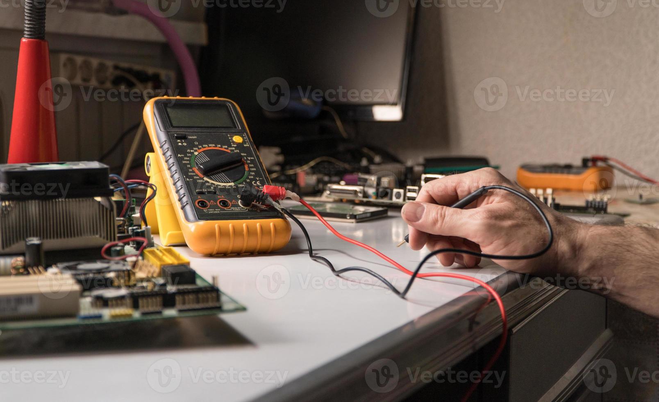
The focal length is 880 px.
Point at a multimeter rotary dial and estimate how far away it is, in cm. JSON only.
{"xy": [220, 165], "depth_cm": 95.4}
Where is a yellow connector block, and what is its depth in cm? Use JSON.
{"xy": [164, 257], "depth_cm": 76.8}
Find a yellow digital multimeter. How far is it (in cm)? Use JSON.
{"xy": [207, 179], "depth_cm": 93.8}
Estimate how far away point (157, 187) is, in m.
0.959
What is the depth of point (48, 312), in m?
0.663
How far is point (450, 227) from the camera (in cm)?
88.7
